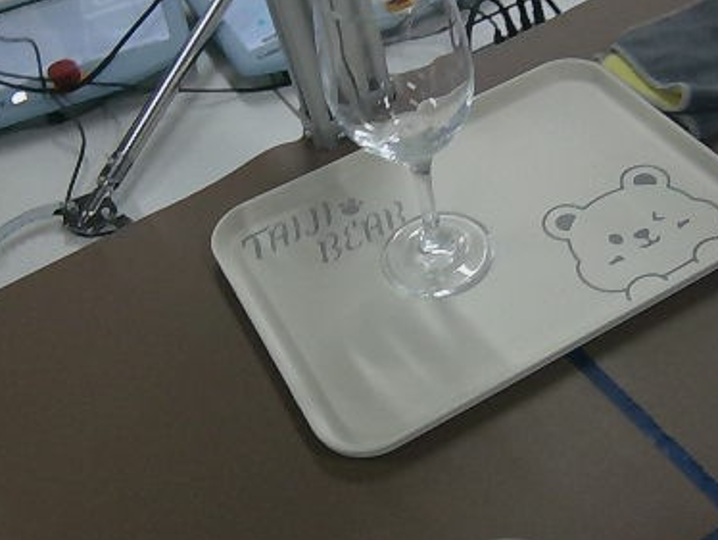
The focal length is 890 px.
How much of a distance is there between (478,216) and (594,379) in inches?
5.72

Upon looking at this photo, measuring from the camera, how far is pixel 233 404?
518 millimetres

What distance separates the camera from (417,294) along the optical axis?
54.2 centimetres

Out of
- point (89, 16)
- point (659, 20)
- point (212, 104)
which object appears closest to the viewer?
point (659, 20)

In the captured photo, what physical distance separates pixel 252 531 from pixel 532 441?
15.1 centimetres

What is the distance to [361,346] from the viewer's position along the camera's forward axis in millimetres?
525

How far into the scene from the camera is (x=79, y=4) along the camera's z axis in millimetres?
1027

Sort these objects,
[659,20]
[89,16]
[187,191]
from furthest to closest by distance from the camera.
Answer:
[89,16] → [187,191] → [659,20]

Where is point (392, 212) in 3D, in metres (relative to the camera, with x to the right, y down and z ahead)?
(0.022, -0.038, 0.593)

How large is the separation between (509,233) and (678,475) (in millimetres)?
191

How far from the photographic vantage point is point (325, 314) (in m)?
0.547

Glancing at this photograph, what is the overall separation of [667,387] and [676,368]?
0.55 inches

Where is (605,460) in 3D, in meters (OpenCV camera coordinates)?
(0.126, 0.097, 0.446)

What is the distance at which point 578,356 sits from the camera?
19.31 inches

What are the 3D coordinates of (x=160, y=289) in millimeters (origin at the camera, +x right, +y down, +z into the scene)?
(-127, 12, 591)

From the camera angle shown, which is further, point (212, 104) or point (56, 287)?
point (212, 104)

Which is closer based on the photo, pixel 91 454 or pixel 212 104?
pixel 91 454

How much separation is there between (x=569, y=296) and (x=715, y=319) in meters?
0.084

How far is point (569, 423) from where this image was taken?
1.522 ft

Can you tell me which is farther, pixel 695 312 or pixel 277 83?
pixel 277 83

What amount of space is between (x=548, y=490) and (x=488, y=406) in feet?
0.195

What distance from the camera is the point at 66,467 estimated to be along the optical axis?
51.3 centimetres

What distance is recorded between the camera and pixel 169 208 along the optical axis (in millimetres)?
643
